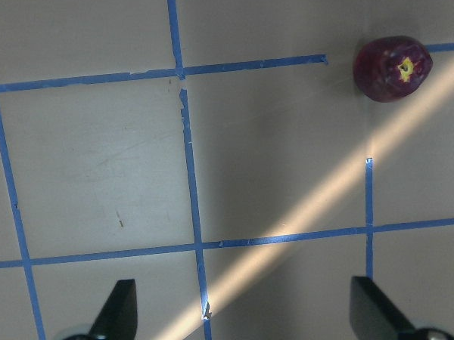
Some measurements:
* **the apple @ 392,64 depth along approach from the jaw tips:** 23.6 cm.
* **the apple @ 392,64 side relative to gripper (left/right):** Right.
